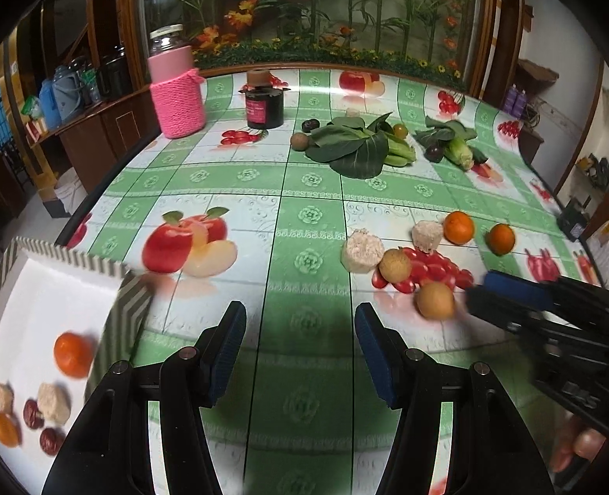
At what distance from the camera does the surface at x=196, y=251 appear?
Somewhere near 17.9 centimetres.
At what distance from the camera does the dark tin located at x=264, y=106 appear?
Somewhere near 29.4 centimetres.
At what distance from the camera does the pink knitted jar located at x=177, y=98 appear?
Somewhere near 26.3 centimetres.
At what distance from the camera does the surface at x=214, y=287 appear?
Somewhere near 16.0 centimetres.
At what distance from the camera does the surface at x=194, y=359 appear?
Somewhere near 7.1 centimetres.
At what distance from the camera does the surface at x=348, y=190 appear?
Somewhere near 23.3 centimetres.
